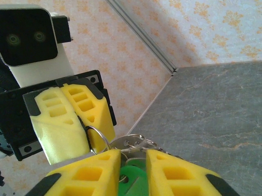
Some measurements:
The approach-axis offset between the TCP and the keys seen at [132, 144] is 14 millimeters.
